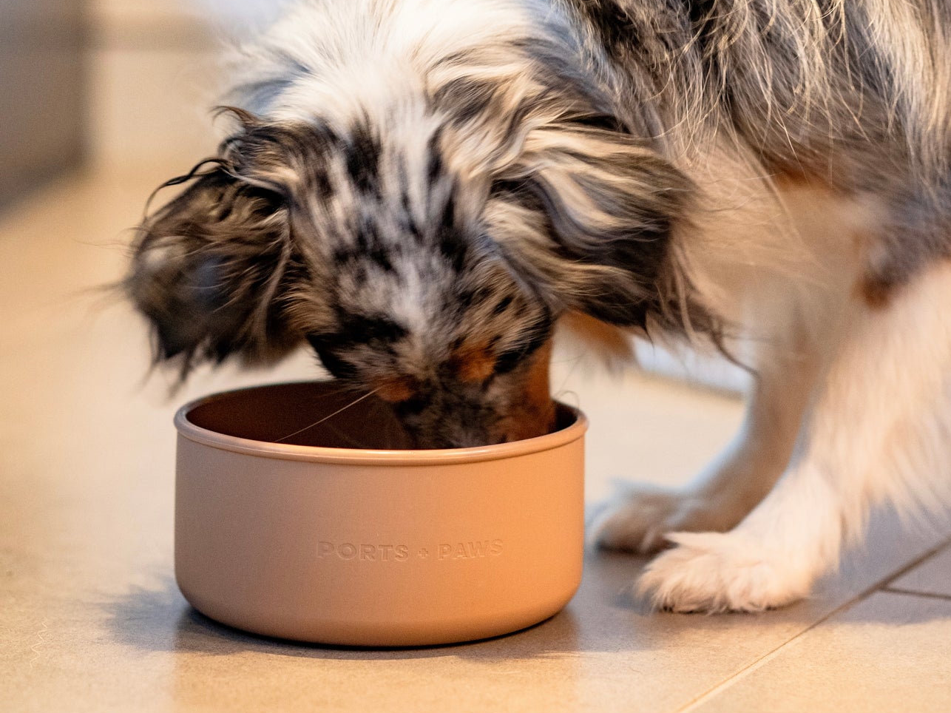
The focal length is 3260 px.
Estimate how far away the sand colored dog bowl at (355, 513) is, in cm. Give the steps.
Endpoints: (174, 511), (583, 518)
Real size: about 15.8 cm
Apparent size = sqrt((583 - 174)^2 + (518 - 511)^2) = 409 px
Depth = focal length * real size / apparent size = 3260 * 15.8 / 409 = 125.9 cm
